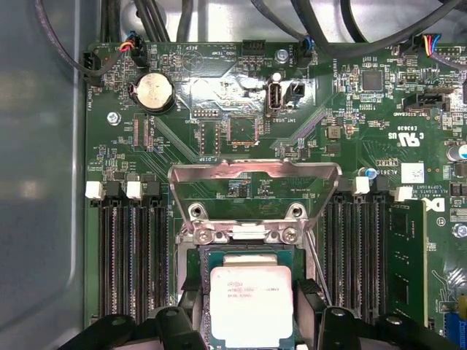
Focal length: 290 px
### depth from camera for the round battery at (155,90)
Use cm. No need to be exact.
Roughly 16cm.

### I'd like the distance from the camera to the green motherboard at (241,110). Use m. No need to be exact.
That's 0.16m.

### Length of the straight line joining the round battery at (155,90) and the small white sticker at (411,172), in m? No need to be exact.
Roughly 0.15m in a straight line.

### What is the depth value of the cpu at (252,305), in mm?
Depth: 151mm.

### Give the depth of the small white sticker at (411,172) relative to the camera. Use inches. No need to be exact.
Roughly 6in from the viewpoint.

